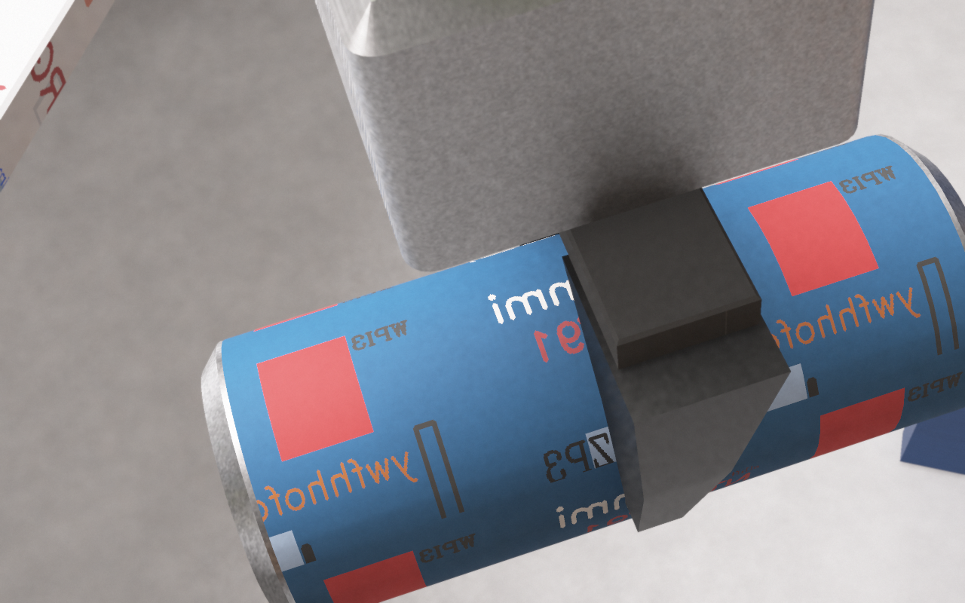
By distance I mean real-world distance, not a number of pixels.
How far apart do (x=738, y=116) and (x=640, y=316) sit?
0.084 ft

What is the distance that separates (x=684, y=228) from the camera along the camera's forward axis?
170 millimetres

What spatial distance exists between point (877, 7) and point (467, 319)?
1.716 meters

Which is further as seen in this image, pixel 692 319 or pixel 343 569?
pixel 343 569

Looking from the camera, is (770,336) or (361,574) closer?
(770,336)

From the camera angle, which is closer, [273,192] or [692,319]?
[692,319]

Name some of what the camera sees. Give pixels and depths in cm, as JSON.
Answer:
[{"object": "can", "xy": [507, 397], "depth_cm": 22.7}]

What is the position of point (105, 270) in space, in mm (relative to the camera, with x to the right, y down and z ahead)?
(-431, -35, 1594)

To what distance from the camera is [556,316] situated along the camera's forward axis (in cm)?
23.1

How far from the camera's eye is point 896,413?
24.3 centimetres

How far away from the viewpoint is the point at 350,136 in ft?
5.602

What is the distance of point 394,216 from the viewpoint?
16.0cm

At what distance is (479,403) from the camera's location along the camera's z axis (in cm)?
22.7

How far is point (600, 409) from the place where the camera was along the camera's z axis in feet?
0.749

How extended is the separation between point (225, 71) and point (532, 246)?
62.60 inches

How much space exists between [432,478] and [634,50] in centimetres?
10.0

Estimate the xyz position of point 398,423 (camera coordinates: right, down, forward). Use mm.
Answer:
(-14, 20, 226)

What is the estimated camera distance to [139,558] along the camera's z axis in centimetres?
138.3
